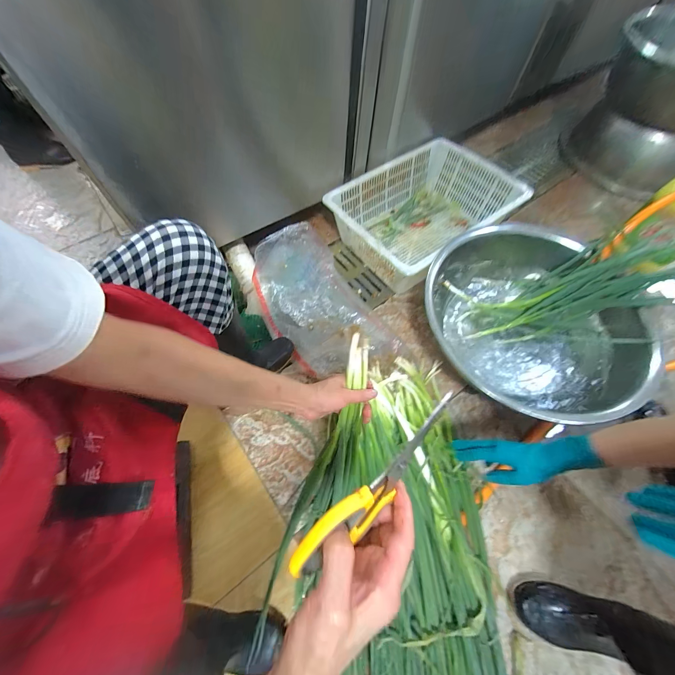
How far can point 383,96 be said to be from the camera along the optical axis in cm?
111.5

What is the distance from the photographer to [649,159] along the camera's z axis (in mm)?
1169

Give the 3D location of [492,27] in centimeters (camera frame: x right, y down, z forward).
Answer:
(54.1, -108.4, 101.3)

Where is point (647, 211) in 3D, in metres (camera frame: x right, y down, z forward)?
(0.867, -0.351, 0.810)

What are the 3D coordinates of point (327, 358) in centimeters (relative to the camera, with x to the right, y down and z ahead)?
(-3.0, 6.2, 85.2)

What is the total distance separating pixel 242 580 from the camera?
0.635m

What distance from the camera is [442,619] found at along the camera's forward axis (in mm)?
555

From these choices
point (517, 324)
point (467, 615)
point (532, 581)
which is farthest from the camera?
point (517, 324)

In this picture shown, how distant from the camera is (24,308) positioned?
192mm

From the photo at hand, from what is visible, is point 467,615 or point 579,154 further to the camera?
point 579,154

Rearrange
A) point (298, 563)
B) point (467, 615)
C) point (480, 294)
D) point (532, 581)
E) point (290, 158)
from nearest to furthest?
point (298, 563)
point (467, 615)
point (532, 581)
point (480, 294)
point (290, 158)

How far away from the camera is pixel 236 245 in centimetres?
98.4

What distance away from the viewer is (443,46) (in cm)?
101.1

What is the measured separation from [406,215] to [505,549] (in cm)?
110.5

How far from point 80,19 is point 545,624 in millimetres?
1773

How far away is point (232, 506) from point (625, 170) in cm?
191.4

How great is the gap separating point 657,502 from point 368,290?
2.665 feet

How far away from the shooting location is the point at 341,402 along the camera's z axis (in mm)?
437

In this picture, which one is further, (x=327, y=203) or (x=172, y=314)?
(x=327, y=203)

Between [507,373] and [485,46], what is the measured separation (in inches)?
45.90

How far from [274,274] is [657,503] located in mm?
935

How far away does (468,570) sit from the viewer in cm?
59.2

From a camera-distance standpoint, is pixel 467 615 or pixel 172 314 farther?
pixel 467 615
